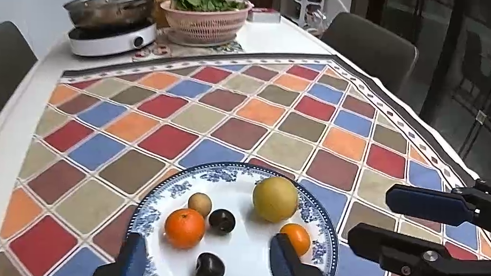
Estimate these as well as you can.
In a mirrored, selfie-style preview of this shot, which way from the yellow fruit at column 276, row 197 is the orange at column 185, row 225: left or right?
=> right
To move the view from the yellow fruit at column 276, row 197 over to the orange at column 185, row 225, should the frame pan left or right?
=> left
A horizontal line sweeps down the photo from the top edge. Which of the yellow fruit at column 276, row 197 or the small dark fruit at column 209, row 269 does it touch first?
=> the yellow fruit
